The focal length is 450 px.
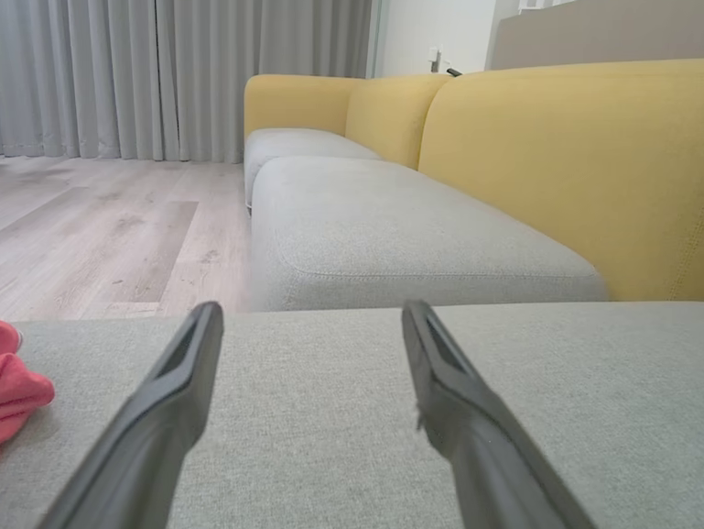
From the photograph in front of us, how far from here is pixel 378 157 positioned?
192.4cm

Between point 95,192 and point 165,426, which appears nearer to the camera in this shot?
point 165,426

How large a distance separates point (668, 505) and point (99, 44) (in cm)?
388.9

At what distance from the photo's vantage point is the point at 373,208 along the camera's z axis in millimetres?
881

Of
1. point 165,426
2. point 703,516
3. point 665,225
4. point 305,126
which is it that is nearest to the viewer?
point 165,426

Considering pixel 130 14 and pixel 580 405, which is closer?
pixel 580 405

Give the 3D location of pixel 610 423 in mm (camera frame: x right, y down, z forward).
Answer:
(168, 104, 301)

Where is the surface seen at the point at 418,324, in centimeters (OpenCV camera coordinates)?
(1.4, 1.3, 9.8)

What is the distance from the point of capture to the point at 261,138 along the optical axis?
7.209 feet

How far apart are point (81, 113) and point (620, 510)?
3906 millimetres

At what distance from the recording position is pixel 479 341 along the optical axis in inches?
15.62

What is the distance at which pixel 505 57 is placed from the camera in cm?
175.5

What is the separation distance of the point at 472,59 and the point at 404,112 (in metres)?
0.423

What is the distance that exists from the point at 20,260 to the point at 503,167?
152.1 centimetres

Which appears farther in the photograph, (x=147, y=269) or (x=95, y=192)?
(x=95, y=192)

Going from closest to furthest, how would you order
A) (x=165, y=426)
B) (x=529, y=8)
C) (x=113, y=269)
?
(x=165, y=426) → (x=113, y=269) → (x=529, y=8)

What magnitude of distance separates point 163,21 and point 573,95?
3190 millimetres

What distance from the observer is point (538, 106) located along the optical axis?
1.051 metres

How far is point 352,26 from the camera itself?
3502 mm

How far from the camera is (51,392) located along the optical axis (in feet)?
0.809

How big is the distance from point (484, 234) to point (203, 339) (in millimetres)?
766

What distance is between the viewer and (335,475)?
235 millimetres

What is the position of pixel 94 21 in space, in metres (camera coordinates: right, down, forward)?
(-1.832, -1.739, 3.033)
